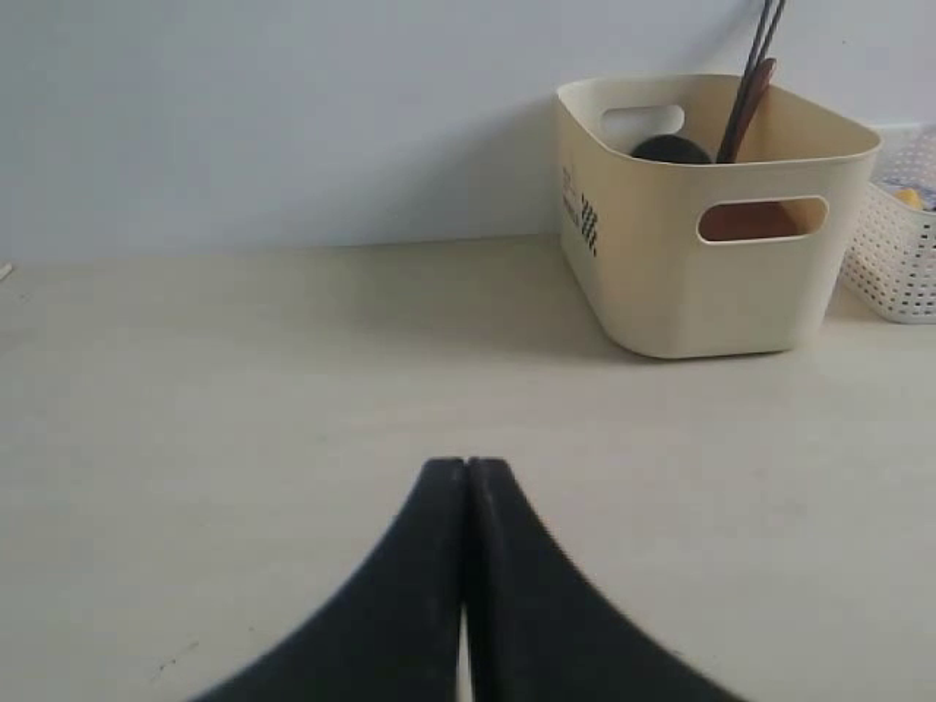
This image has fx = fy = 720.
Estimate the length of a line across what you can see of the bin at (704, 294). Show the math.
Physical span: about 23.1 cm
Opposite edges: (560, 217), (854, 217)
Span in the image = 854 - 560 = 294 px
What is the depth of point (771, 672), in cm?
30.0
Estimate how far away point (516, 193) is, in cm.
67.8
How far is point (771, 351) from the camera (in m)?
0.507
